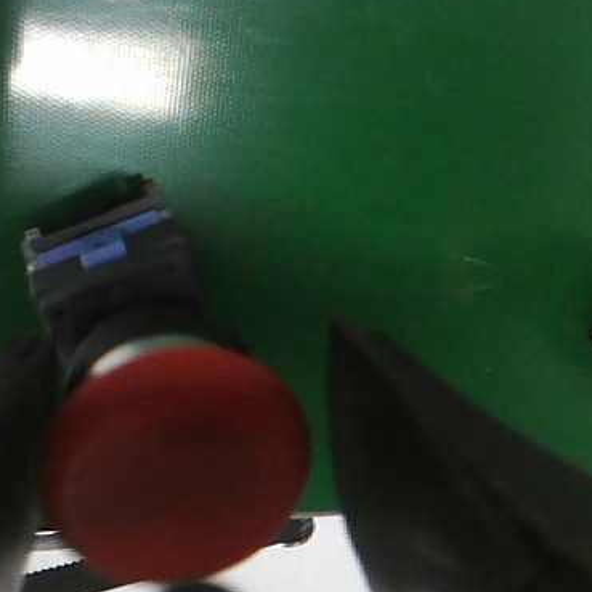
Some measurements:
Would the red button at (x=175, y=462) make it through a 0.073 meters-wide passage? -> Yes.
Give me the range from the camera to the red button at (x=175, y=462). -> Looks like 0.102 meters.
